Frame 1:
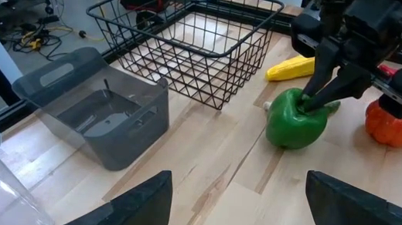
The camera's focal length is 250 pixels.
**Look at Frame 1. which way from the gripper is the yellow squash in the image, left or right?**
Right.

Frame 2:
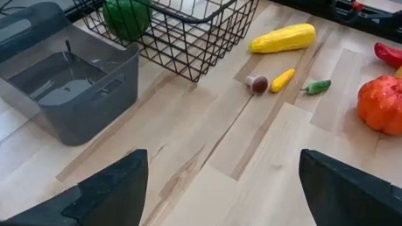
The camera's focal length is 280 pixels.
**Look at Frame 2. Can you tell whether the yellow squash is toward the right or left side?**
Right.

